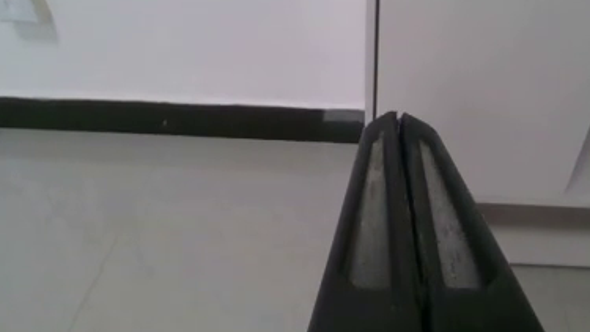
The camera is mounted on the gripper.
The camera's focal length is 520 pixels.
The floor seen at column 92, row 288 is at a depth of 0.82 m.
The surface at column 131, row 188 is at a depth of 0.95 m.
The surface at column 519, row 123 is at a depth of 0.59 m.
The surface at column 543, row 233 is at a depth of 0.78 m.
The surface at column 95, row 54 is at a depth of 0.96 m.
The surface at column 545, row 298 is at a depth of 0.74 m.
